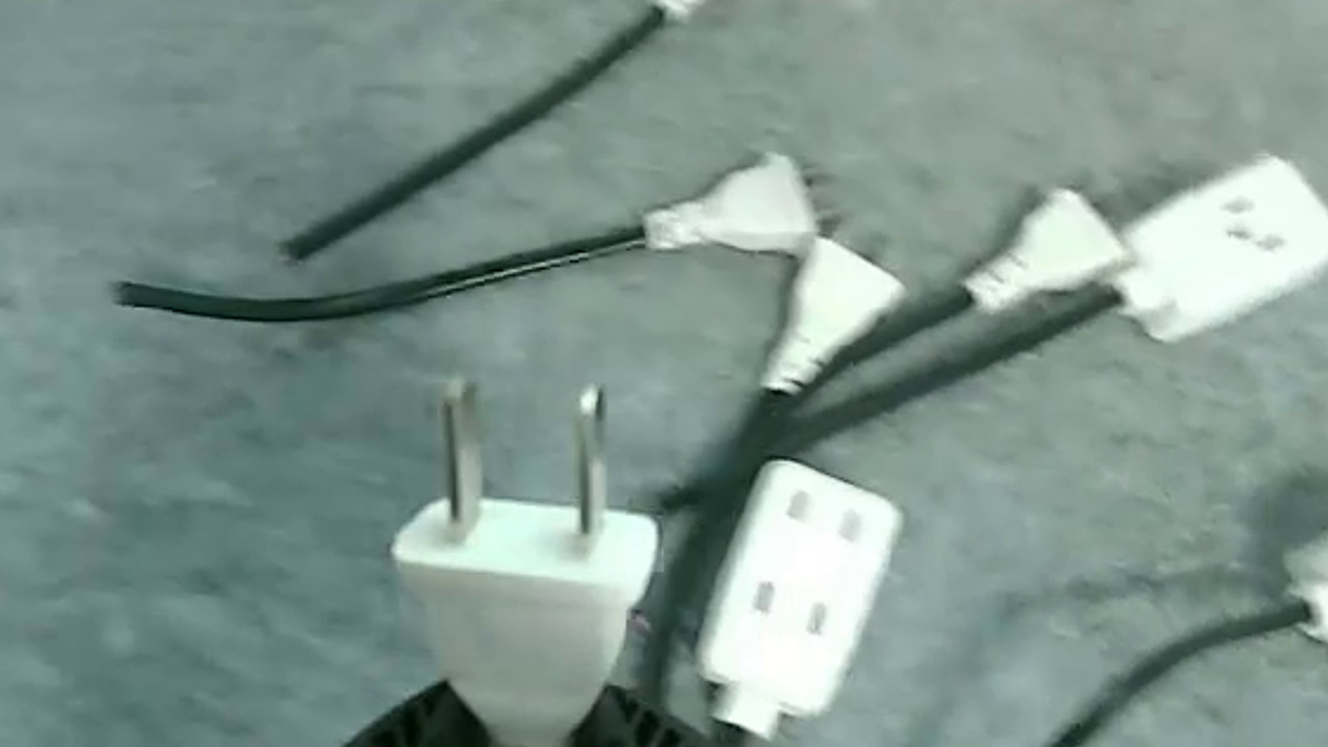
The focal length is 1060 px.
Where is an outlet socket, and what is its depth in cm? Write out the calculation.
Position in the image: (795, 589)
Edges: (740, 729), (839, 481)
Span in the image = √((839 − 740)² + (729 − 481)²) = 267 px
True span ≈ 5.7 cm
Depth = focal length × true span / span in the image = 1060 × 5.7 / 267 = 22.6 cm
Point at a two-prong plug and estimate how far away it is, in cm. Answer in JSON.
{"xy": [523, 577], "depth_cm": 10.0}
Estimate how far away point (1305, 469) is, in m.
0.264
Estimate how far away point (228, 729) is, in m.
0.224
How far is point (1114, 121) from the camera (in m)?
0.291
